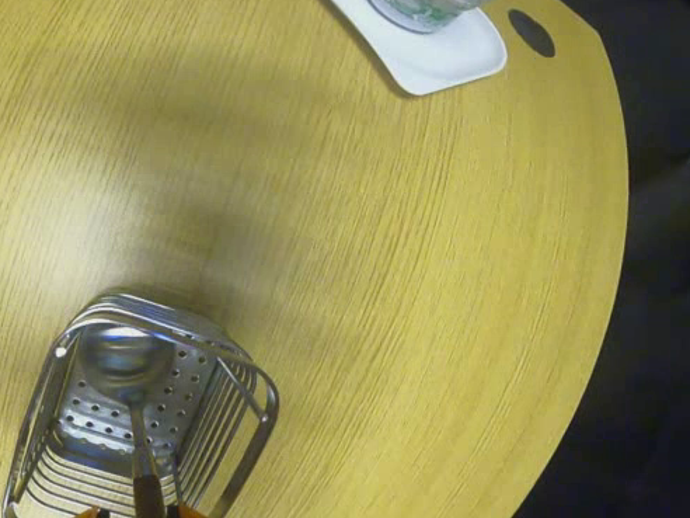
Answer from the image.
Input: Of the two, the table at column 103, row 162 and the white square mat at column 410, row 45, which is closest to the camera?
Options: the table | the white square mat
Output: the table
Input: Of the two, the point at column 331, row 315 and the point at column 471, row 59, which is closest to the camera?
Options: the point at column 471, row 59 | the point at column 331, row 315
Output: the point at column 331, row 315
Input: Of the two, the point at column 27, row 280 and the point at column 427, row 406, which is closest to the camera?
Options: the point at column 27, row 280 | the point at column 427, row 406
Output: the point at column 27, row 280
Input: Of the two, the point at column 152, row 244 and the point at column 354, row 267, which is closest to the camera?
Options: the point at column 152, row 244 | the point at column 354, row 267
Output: the point at column 152, row 244
